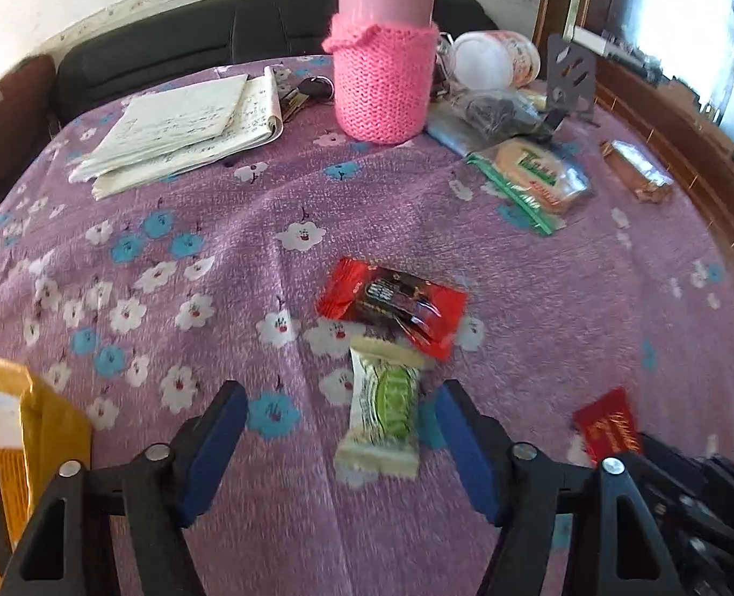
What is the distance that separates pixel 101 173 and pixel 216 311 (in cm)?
20.9

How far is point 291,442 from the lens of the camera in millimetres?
123

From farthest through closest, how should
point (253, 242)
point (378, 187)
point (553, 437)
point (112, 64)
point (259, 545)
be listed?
point (112, 64), point (378, 187), point (253, 242), point (553, 437), point (259, 545)

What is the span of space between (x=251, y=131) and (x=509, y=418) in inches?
10.16

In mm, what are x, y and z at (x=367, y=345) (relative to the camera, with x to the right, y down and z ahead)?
(0, 20, 136)

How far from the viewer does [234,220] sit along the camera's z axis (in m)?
0.181

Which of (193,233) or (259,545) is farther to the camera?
(193,233)

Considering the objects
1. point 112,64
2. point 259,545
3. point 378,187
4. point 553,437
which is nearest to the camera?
point 259,545

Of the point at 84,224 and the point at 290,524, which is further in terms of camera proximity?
the point at 84,224

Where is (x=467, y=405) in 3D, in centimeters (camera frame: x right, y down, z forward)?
(3.1, 3.3, 9.5)

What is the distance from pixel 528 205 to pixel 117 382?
0.897 ft

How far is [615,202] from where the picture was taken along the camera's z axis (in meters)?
0.235

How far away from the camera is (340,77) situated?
0.210 meters

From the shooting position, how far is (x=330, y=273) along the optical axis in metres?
0.166

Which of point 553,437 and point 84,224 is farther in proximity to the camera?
point 84,224

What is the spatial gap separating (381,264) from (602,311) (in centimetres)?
14.2

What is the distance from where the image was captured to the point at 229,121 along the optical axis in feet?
0.800

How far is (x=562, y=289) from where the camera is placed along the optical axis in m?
0.174

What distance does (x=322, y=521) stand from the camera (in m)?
0.107

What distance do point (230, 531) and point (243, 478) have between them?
0.025 metres

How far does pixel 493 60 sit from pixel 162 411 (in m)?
0.427

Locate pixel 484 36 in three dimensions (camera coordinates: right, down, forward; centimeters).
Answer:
(14.1, -29.5, 27.2)

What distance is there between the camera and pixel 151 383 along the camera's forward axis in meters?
0.127
